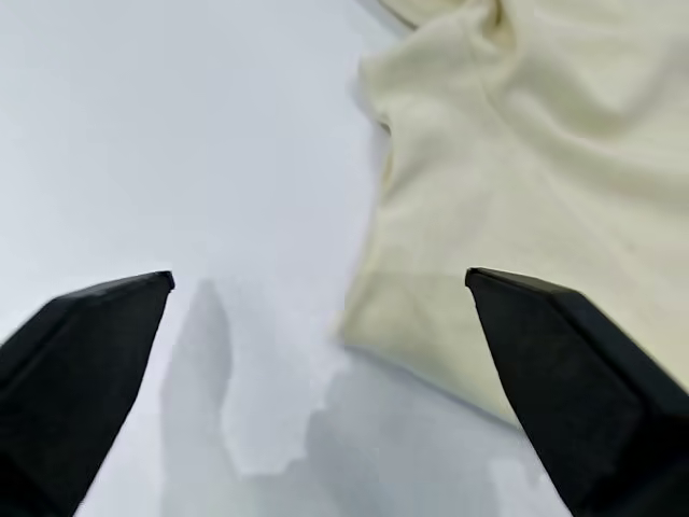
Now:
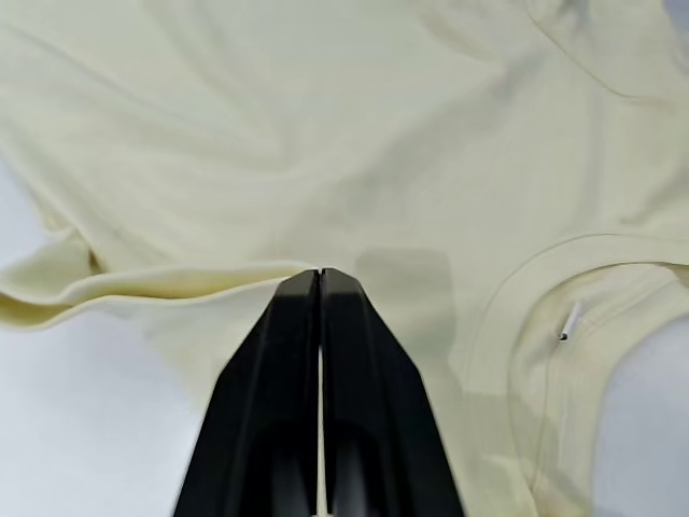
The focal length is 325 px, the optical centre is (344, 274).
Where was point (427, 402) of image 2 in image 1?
on the gripper
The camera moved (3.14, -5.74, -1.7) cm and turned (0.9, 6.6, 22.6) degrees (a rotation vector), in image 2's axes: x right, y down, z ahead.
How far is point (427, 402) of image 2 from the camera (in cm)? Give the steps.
Same point in image 1: it moves with the camera, so can't triangulate
Estimated depth ~ 6.0 cm
